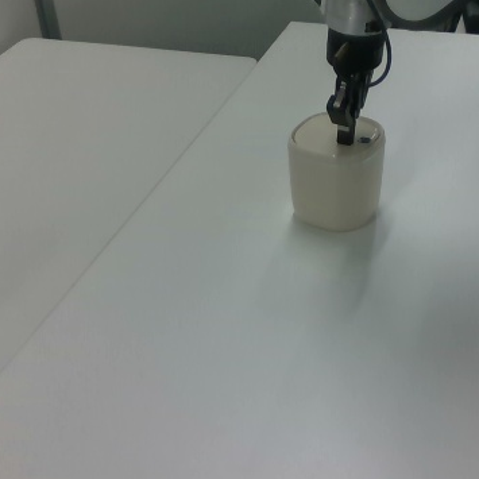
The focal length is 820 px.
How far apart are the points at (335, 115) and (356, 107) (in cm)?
3.8
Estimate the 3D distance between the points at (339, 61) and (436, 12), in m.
0.20
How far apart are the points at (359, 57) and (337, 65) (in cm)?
3.2
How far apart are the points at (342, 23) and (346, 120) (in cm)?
13.7
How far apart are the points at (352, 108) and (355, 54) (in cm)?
9.2
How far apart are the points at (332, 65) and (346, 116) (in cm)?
7.0
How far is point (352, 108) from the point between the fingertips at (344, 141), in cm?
6.8
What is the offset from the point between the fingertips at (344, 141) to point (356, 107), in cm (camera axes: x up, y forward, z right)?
3.8, -6.1, 0.9
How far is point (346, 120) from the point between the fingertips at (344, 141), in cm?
7.6
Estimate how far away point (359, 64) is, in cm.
106.3
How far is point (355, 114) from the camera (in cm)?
114.2
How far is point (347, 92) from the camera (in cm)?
108.6
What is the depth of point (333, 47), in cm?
106.5
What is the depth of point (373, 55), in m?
1.06
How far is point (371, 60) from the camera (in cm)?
106.4
